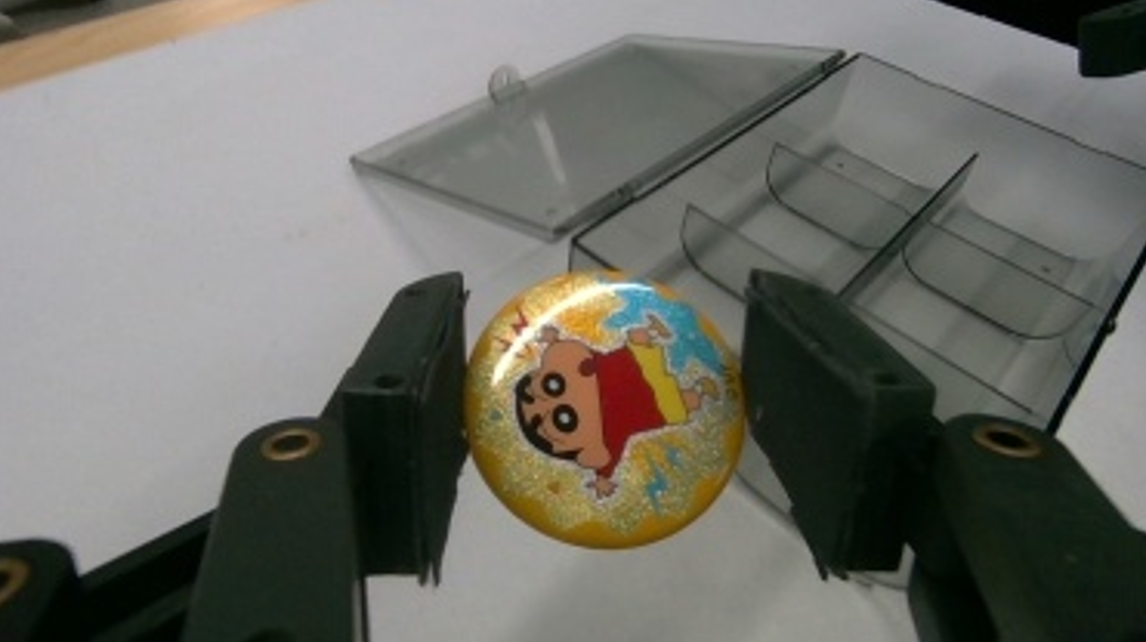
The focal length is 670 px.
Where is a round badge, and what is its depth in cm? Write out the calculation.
Pixel: (603, 387)
Opposite edges: (467, 410), (742, 410)
Size in pixels = 742 - 467 = 275 px
True size ~ 3.7 cm
Depth = focal length * true size / size in pixels = 670 * 3.7 / 275 = 9.0 cm
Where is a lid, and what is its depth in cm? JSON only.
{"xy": [539, 155], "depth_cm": 29.5}
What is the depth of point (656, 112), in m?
0.325
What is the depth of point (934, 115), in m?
0.275
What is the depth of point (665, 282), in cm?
24.4
